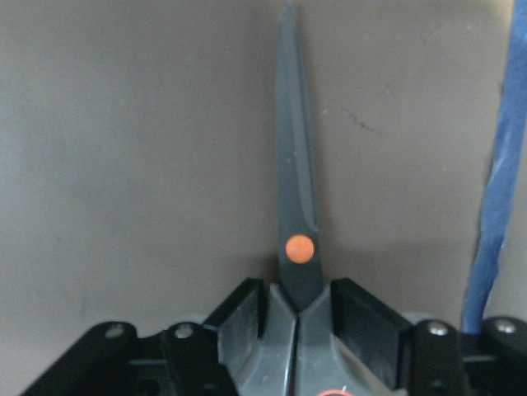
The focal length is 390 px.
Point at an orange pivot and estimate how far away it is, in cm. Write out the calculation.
Position in the image: (300, 245)
Edges: (300, 234), (300, 263)
Apparent span = 263 - 234 = 29 px
True span ≈ 1.0 cm
Depth = focal length · true span / apparent span = 390 · 1.0 / 29 = 13.4 cm
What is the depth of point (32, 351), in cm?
15.6
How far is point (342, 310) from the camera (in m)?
0.131
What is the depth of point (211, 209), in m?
0.142
